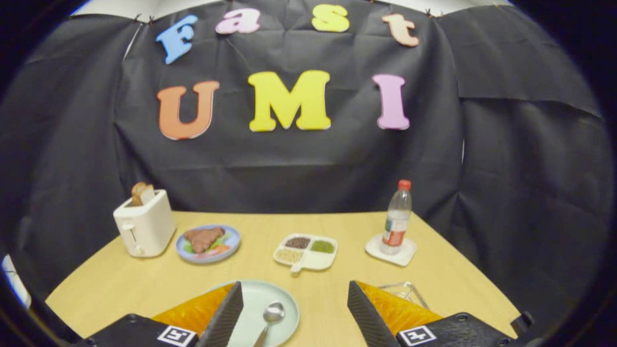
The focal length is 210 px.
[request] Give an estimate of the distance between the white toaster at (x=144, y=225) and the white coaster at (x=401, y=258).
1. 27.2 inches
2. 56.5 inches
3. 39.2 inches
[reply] 1
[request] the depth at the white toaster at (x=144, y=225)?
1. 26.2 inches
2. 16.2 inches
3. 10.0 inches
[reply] 2
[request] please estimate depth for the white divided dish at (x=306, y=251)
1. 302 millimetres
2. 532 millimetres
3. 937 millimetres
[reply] 2
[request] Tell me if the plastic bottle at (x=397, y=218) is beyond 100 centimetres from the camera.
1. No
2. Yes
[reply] 1
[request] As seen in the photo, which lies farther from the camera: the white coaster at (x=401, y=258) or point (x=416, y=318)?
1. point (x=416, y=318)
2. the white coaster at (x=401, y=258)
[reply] 2
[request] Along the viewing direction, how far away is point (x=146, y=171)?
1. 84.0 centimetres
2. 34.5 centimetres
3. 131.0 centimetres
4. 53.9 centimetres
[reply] 1
